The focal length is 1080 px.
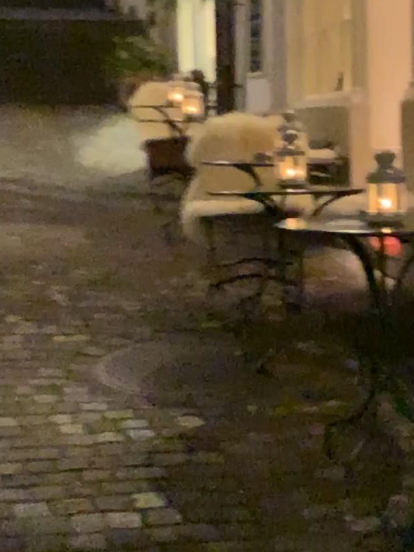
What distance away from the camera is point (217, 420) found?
3.66 metres

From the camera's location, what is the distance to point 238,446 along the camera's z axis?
3445 millimetres

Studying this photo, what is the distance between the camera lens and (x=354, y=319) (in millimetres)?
4731

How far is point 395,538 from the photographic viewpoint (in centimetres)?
282

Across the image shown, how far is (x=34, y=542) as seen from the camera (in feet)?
9.06
